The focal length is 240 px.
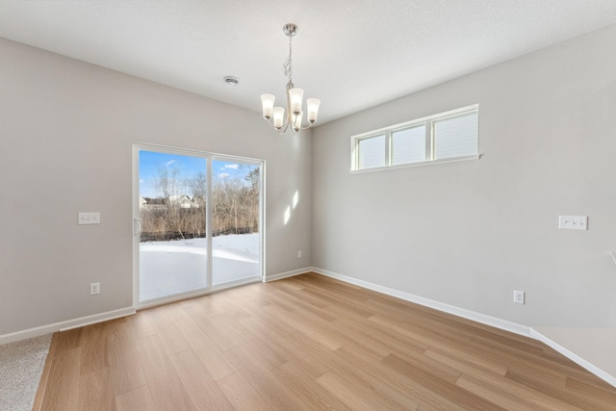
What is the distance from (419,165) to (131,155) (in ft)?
12.1

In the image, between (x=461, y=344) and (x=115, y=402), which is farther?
(x=461, y=344)

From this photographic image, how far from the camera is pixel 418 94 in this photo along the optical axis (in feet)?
10.8

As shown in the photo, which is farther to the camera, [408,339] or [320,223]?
[320,223]

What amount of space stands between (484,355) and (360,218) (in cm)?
229

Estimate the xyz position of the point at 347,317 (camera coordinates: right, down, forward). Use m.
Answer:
(0.48, 1.34, 2.88)

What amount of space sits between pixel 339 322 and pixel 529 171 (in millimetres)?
2569

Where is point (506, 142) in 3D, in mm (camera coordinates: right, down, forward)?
(2145, -675, 2588)

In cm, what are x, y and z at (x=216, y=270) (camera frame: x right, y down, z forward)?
(-142, 101, 372)

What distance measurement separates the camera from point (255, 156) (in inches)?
160

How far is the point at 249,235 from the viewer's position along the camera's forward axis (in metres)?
4.12

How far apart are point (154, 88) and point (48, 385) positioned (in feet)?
10.3

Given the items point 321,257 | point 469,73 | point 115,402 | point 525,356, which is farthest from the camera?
point 321,257

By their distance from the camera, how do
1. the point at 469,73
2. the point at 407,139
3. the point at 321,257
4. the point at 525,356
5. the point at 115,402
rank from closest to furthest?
the point at 115,402
the point at 525,356
the point at 469,73
the point at 407,139
the point at 321,257

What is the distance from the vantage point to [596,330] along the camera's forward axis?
915 millimetres

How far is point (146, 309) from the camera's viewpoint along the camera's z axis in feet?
10.0

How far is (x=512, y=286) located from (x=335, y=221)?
2.58 metres

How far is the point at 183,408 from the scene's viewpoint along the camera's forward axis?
61.7 inches

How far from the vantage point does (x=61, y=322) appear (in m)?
2.52

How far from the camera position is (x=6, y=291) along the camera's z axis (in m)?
2.29

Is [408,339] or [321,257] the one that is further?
[321,257]

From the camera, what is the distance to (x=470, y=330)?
257 cm

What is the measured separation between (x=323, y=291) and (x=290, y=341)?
145 centimetres
